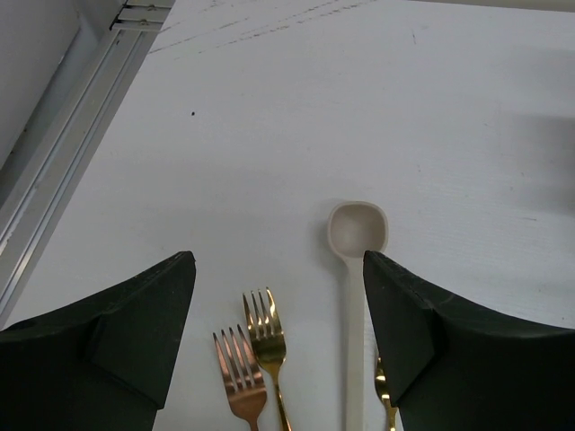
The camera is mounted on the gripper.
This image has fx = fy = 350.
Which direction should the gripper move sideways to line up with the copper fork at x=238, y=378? Left.
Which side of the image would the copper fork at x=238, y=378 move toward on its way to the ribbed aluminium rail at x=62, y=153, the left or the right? Left.
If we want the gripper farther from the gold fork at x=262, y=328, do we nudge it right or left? Right.
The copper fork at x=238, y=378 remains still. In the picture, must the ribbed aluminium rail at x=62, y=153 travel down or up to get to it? Down.
